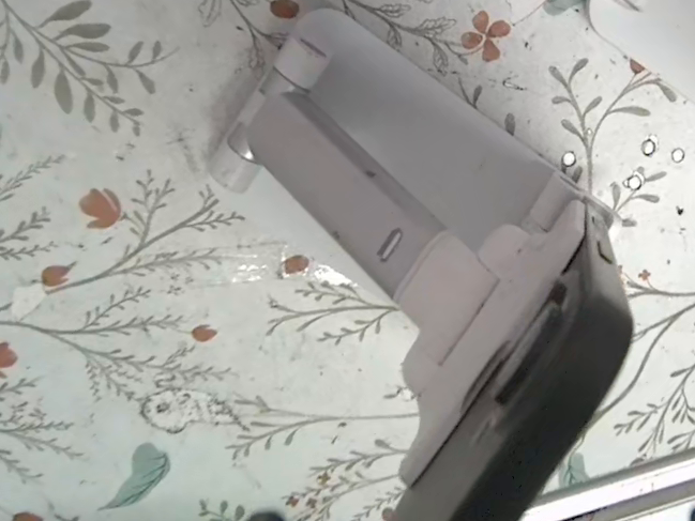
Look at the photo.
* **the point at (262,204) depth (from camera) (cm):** 24.0
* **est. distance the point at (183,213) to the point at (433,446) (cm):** 12.0
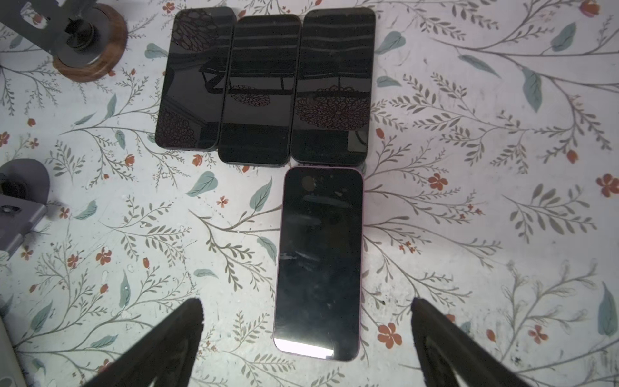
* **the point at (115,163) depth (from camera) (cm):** 23.1
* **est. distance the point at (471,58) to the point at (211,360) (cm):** 34.9
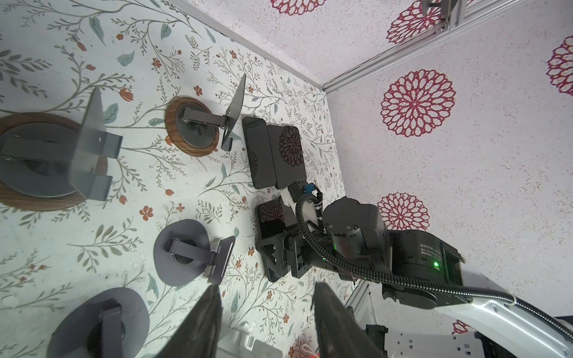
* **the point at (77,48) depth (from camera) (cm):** 22.1
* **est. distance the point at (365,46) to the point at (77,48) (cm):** 74.2
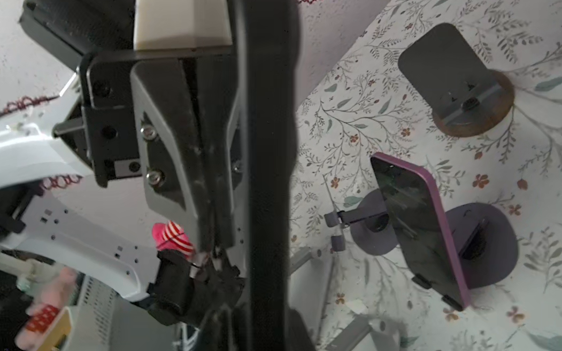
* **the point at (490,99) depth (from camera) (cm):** 43.7
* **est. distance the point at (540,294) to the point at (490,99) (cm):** 20.5
